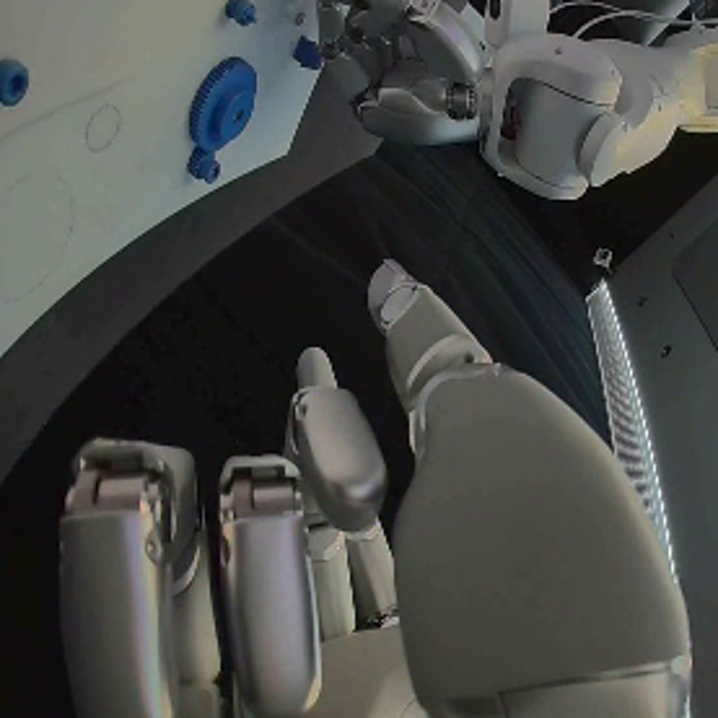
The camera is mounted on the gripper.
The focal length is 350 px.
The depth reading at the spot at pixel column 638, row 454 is 4.8 ft.
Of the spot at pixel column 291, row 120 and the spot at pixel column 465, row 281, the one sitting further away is the spot at pixel column 465, row 281.
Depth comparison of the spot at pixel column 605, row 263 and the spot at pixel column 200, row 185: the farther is the spot at pixel column 605, row 263.
